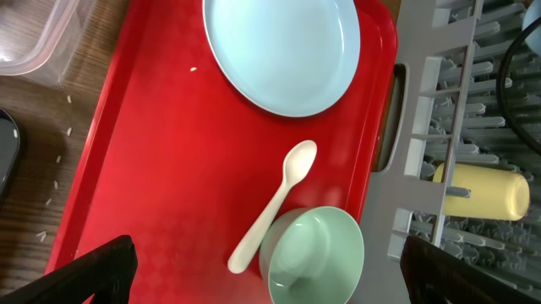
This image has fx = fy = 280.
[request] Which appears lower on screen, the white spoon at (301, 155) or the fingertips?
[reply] the fingertips
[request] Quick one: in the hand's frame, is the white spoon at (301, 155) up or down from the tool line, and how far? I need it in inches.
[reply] down 2.5
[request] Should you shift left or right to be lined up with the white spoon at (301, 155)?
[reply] right
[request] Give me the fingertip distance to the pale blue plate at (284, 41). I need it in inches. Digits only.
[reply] 10.0
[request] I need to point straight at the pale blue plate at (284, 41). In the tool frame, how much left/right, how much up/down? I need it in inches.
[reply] right 0.6, up 2.0
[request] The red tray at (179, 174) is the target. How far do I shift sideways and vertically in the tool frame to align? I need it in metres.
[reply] left 0.083, down 0.056
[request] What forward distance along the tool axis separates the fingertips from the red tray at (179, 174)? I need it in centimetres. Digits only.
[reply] 14.6
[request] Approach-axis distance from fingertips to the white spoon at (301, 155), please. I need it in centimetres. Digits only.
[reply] 19.8
